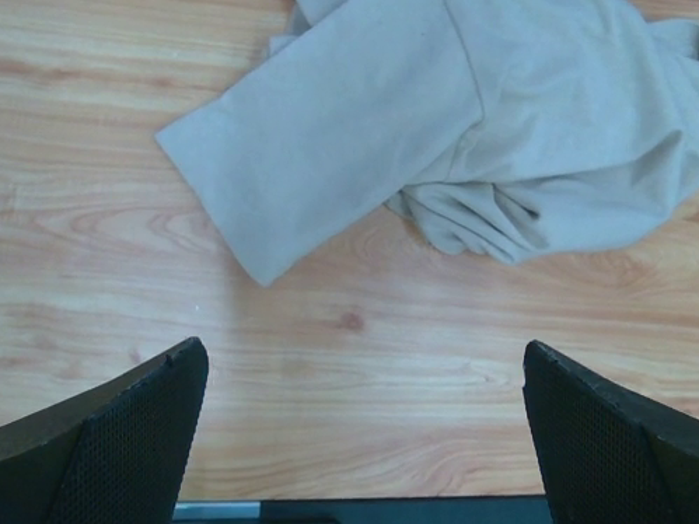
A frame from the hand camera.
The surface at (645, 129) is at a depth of 13.0 in.
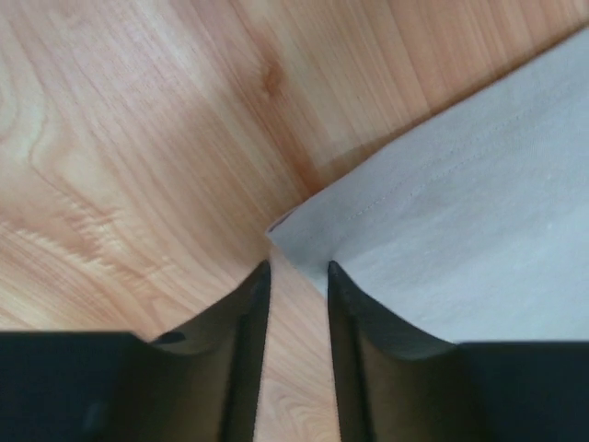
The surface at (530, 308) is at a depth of 7.3 in.
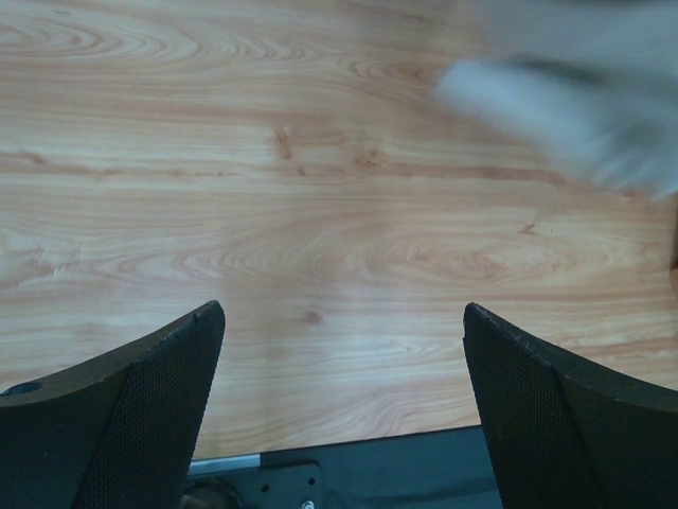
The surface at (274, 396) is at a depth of 14.5 in.
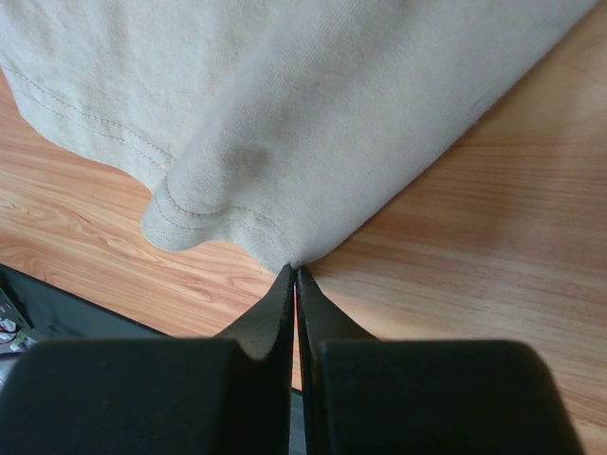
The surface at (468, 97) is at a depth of 3.4 in.
